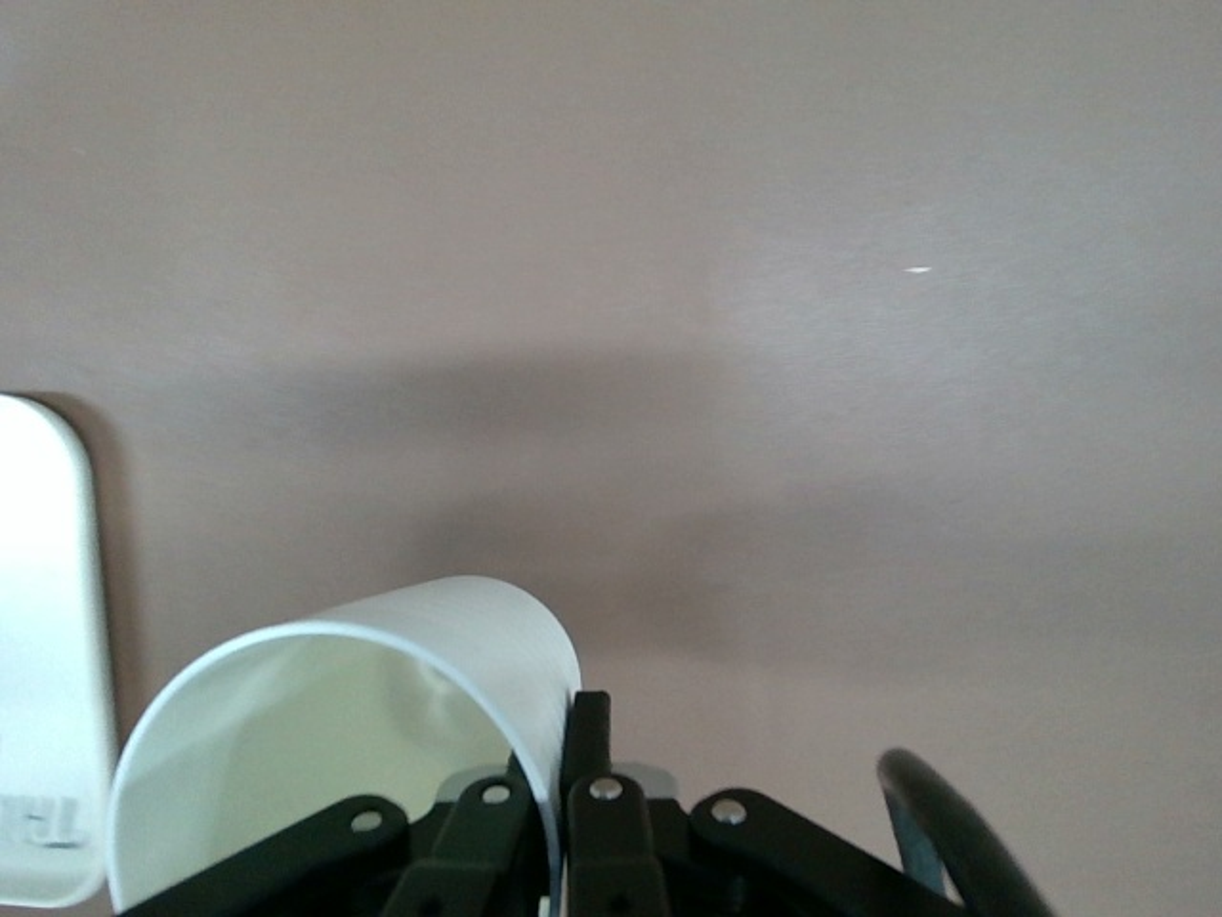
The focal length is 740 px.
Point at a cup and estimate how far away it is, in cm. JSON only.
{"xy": [392, 692], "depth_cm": 19.0}
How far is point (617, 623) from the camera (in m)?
0.281
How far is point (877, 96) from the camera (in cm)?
24.7
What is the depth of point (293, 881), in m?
0.096
